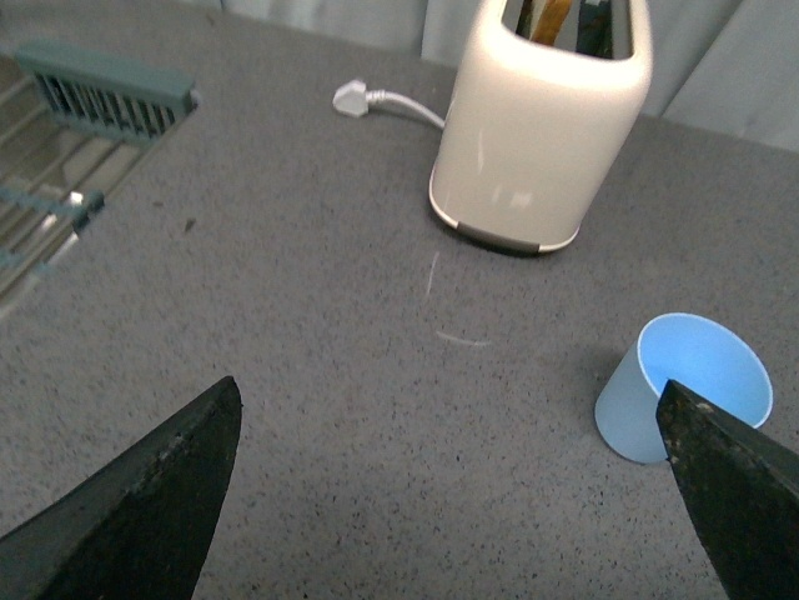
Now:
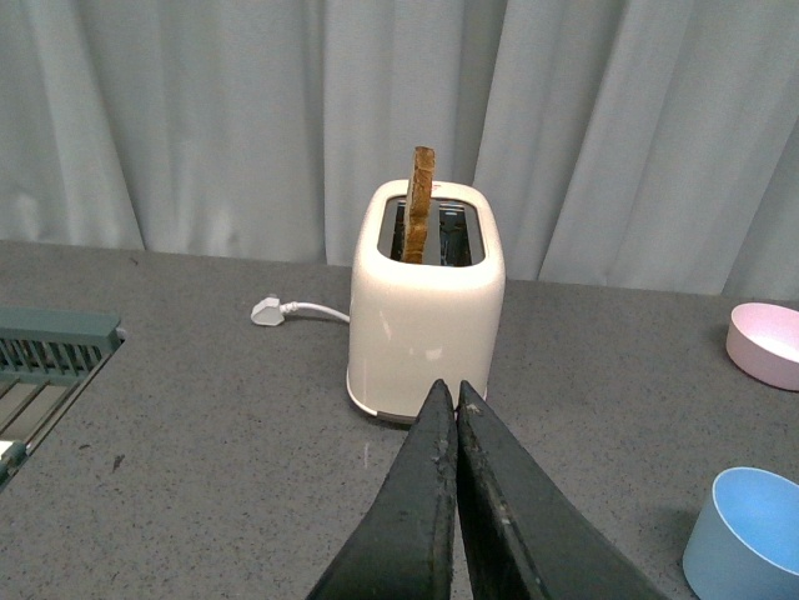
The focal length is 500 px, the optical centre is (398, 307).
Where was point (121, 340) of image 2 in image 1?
[195, 104]
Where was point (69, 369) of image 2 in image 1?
[142, 130]
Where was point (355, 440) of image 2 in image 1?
[428, 249]
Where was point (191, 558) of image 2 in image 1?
[256, 326]
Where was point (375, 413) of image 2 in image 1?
[455, 223]
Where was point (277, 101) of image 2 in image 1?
out of view
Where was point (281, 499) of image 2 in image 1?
[347, 290]
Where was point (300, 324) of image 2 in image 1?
[384, 119]
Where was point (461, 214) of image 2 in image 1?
[605, 4]
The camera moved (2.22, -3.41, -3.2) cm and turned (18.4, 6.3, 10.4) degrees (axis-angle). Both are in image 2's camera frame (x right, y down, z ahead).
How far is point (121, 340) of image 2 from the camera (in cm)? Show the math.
Same point in image 1: (195, 104)
Lens distortion: small
Corrected for the turn = (195, 104) rotated by (-18.4, -6.3, -10.4) degrees = (124, 312)
Parallax in y = 312 - 340 = -28 px
Pixels from centre = 312 - 307 = 5 px
Depth = (focal length · move down - pixels from centre · move ahead) / parallax = (500 · (-3.41) - 5 · (-3.2)) / (-28) = (-1705 - (-16)) / (-28) = -1689 / (-28) = 60.3 cm
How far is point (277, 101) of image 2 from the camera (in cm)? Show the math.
Same point in image 1: out of view, so can't triangulate
Depth by eye ≈ 61.8 cm
